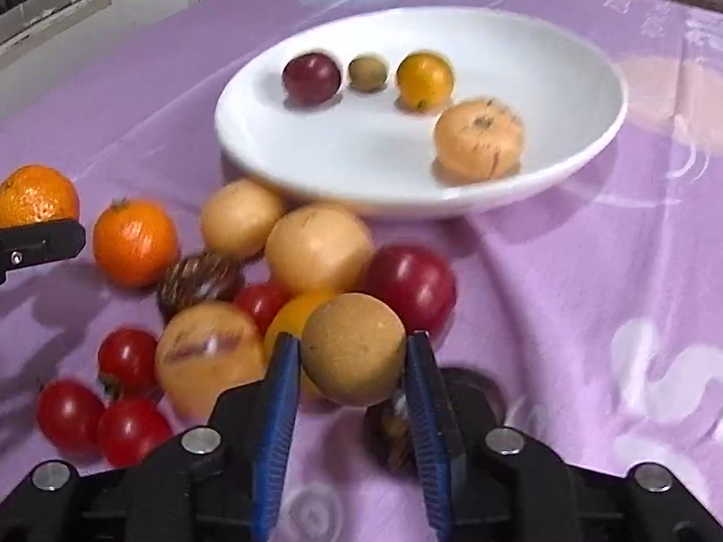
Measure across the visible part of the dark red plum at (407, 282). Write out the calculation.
Physical span ≈ 3.6 cm
Endpoints: (372, 260), (453, 312)
Span in the image = sqrt((453 - 372)^2 + (312 - 260)^2) = 96 px
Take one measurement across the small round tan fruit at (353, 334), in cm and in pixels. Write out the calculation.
Physical span ≈ 2.9 cm
Endpoints: (347, 406), (358, 293)
Span in the image = sqrt((358 - 347)^2 + (406 - 293)^2) = 114 px
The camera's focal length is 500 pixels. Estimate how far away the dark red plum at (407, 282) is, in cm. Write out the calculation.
Distance = focal length * physical span / span in the image = 500 * 3.6 / 96 = 18.8 cm
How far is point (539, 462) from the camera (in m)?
0.065
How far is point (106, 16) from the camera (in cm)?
125.9
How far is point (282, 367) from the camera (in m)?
0.103
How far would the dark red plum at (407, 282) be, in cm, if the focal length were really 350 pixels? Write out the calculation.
Distance = focal length * physical span / span in the image = 350 * 3.6 / 96 = 13.1 cm
